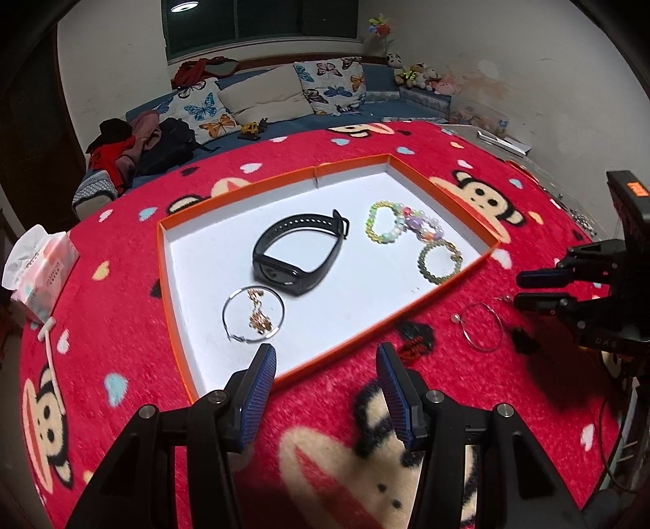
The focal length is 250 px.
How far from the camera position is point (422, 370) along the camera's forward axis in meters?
0.17

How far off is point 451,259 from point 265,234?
18.5 centimetres

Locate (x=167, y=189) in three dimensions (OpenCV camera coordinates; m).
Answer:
(-0.242, -0.143, 0.308)

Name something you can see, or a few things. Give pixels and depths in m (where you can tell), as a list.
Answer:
- red monkey-print desk (121,309): 0.187 m
- pastel bead bracelet (400,227)
- hoop (254,315)
- green bead bracelet (440,260)
- black band (298,260)
- orange tray (442,195): 0.262 m

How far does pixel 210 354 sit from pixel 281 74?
1883 mm

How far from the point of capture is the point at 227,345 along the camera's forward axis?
0.564ft

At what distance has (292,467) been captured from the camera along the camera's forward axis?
12.6cm

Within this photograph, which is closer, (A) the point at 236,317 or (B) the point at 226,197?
(A) the point at 236,317

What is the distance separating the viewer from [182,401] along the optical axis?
0.480ft

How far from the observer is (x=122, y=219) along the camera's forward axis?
27.1 cm

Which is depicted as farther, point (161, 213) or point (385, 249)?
point (161, 213)

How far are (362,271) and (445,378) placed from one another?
11.4 centimetres

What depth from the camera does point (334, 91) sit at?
4.777 ft

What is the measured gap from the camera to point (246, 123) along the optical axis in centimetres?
130.0

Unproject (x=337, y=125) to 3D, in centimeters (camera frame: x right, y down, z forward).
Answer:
(7.2, -98.0, 132.9)

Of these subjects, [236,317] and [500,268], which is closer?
[236,317]

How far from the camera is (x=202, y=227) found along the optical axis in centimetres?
24.0

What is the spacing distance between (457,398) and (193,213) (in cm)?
29.2
